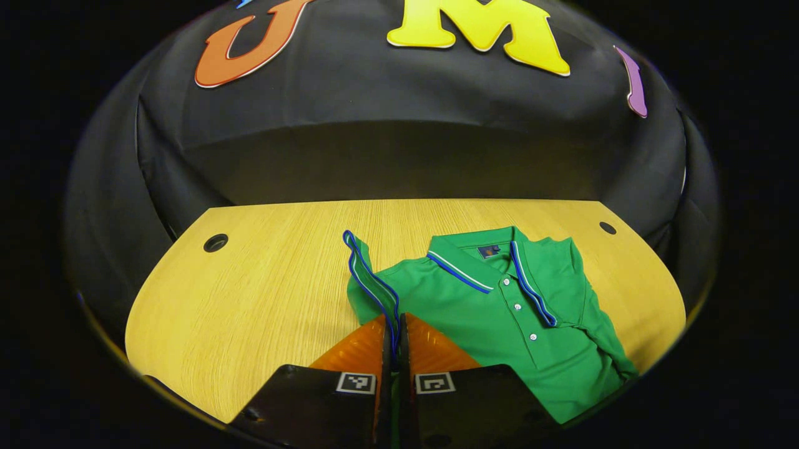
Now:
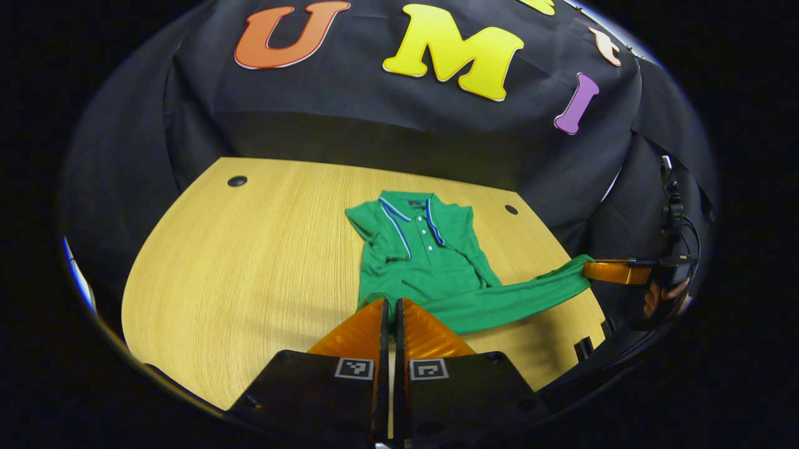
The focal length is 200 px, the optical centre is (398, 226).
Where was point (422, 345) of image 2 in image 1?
on the gripper
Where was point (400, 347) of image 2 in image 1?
on the gripper
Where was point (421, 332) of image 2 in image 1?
on the gripper
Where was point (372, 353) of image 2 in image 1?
on the gripper
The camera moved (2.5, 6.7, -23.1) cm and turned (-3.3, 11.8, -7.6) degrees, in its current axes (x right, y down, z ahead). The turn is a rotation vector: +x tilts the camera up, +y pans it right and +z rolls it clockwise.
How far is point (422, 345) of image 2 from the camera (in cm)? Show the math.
In image 1: it moves with the camera, so can't triangulate
Estimated depth ≈ 8.4 cm
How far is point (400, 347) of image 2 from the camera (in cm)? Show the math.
In image 1: it moves with the camera, so can't triangulate
Estimated depth ≈ 8.4 cm
